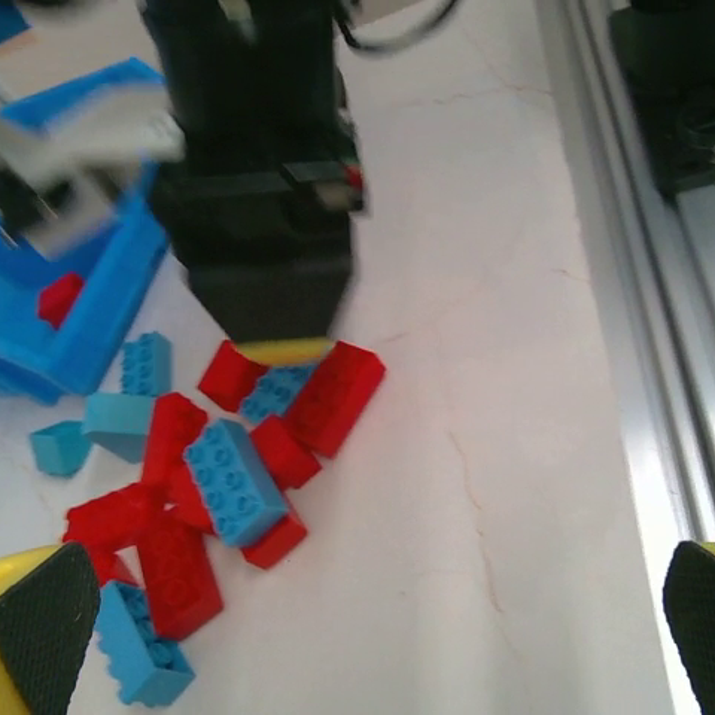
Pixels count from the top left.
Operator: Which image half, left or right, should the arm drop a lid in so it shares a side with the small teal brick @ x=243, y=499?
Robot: left
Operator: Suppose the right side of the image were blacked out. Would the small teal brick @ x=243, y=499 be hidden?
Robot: no
